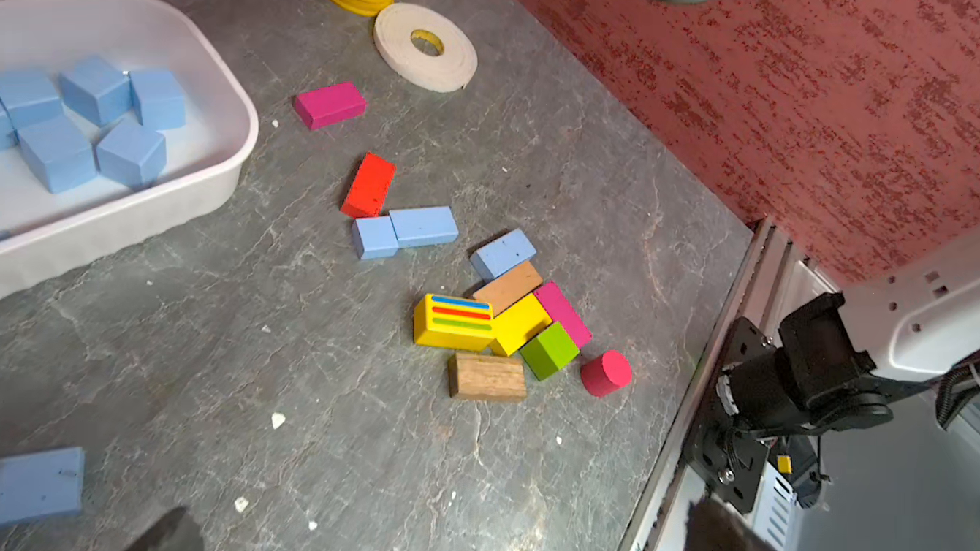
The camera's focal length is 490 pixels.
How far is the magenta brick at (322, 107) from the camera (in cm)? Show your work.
Physical size ≈ 6.3 cm
Edges: (298, 115), (361, 95)
Apparent size = sqrt((361 - 298)^2 + (115 - 95)^2) = 66 px
Depth = focal length * physical size / apparent size = 490 * 6.3 / 66 = 46.8 cm
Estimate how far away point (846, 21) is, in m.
0.545
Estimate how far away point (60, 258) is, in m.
0.285
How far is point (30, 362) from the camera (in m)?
0.282
